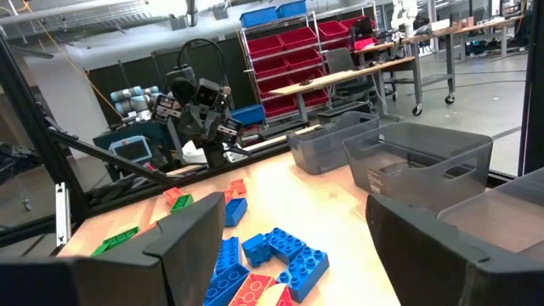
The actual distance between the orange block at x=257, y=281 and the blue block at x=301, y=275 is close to two inches.
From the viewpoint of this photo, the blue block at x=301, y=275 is twelve inches away.
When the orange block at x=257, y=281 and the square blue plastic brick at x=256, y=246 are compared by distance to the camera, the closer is the orange block.
